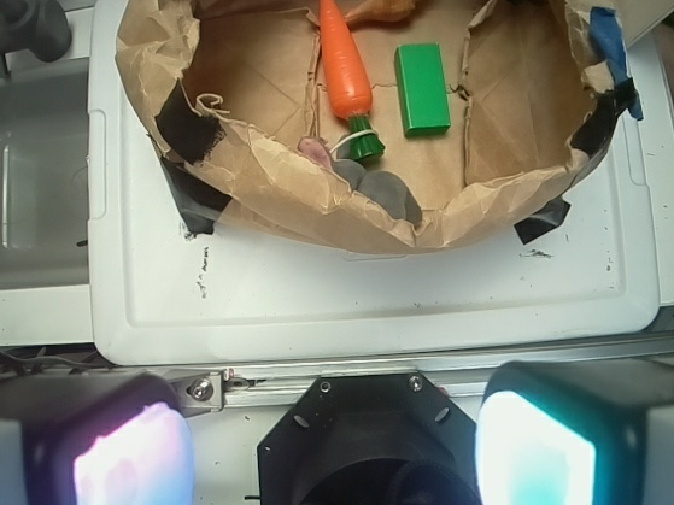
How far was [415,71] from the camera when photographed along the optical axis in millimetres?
276

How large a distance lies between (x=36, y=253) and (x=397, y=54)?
0.318 m

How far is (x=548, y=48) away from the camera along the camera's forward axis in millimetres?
280

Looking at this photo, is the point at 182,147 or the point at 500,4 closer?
the point at 182,147

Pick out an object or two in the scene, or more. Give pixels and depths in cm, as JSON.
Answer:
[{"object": "sink", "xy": [27, 193], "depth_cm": 30.5}]

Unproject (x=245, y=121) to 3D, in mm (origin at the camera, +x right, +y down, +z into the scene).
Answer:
(-67, -96, 289)

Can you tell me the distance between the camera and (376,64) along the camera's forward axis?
0.961 ft

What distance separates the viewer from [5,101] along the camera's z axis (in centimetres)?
31.1

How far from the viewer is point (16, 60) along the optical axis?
313 millimetres

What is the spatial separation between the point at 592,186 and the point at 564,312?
96 mm

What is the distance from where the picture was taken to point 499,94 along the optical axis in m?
0.289

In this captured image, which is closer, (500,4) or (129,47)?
(129,47)

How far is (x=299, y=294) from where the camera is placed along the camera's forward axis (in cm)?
28.0

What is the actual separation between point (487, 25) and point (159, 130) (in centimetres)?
24.5

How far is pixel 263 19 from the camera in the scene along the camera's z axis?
0.293 m

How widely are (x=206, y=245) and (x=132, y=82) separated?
0.411ft

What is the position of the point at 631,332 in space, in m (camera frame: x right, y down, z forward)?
(0.215, 0.058, 0.283)
